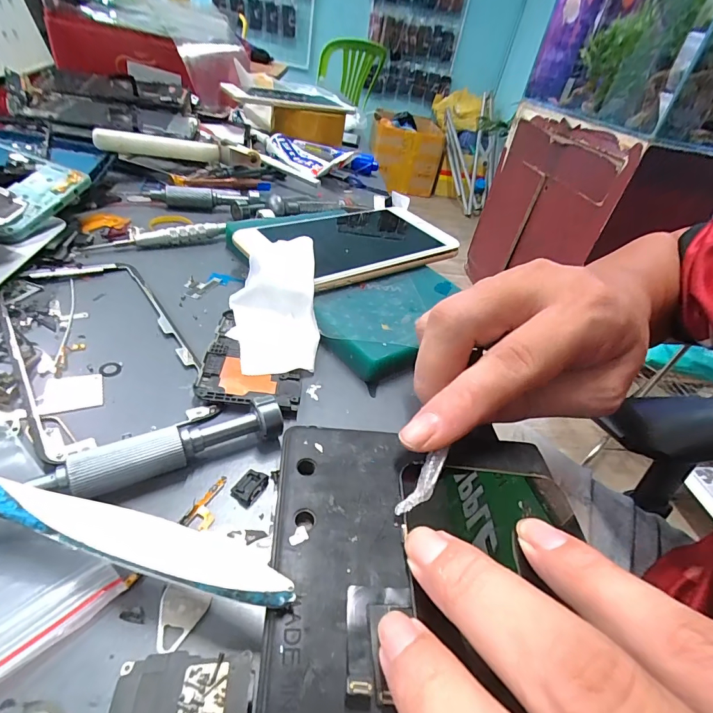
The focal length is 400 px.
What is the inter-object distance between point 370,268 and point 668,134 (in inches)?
47.47

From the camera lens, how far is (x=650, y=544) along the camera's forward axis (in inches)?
15.52

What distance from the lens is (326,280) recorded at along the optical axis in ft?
0.771

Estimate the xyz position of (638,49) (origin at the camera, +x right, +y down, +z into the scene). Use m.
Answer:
(0.751, -0.817, 1.072)

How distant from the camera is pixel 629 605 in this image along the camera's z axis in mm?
102

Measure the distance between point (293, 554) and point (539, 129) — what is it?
68.52 inches

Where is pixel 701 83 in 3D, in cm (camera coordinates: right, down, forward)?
(83.3, -65.9, 97.2)

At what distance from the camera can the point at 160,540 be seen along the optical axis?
0.371ft

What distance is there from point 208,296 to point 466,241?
2.562m

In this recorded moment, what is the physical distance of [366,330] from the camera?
212mm

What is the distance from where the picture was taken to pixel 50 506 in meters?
0.117

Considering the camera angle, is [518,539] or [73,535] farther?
[518,539]

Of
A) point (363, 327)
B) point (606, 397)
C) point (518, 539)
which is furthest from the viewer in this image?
point (363, 327)

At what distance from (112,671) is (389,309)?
190mm

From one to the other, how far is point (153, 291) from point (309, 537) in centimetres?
17.5

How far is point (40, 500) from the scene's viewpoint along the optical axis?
4.66 inches

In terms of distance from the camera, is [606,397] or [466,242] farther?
[466,242]

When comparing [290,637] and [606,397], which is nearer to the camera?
[290,637]

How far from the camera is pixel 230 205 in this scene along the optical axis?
1.097 ft

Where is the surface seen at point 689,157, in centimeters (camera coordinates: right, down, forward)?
(86.6, -51.8, 104.7)

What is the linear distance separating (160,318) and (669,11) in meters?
1.437

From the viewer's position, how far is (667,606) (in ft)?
0.326

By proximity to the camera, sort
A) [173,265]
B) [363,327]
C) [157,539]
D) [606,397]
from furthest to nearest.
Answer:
[173,265] > [363,327] > [606,397] > [157,539]
